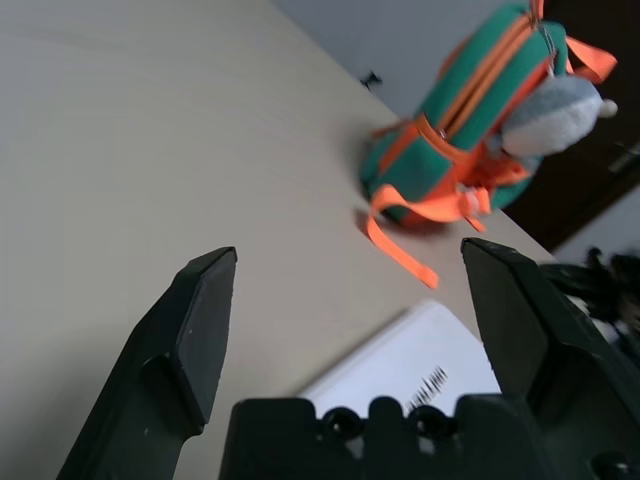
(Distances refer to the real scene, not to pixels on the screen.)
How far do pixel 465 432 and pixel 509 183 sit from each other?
0.42m

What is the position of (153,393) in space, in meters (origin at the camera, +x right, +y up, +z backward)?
(-0.033, -0.030, -0.077)

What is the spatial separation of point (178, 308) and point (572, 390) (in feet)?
0.27

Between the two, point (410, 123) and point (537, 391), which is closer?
point (537, 391)

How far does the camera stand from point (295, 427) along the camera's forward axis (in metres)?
0.06

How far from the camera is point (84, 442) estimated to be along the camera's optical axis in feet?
0.21

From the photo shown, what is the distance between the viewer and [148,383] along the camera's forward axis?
0.08 m

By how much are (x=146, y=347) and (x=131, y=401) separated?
11 millimetres

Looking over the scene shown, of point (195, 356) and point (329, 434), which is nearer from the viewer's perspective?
point (329, 434)

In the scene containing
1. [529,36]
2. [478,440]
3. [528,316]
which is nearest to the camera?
[478,440]

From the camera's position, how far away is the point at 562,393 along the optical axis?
0.250ft

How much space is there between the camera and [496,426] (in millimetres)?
62

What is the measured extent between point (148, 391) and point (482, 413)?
2.38 inches

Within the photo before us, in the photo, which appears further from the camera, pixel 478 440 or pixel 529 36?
pixel 529 36

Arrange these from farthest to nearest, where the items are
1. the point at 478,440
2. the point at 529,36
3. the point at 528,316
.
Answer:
the point at 529,36
the point at 528,316
the point at 478,440

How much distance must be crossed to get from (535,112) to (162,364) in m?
0.41

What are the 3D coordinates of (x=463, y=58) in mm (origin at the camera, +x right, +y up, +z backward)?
(145, 189, -405)

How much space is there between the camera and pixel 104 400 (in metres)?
0.07

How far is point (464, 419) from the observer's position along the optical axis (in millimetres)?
63

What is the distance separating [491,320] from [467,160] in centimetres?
35.2

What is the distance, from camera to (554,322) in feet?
0.26

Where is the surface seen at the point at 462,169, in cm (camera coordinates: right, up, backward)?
(15.2, 7.8, -42.8)

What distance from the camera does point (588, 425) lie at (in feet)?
0.23
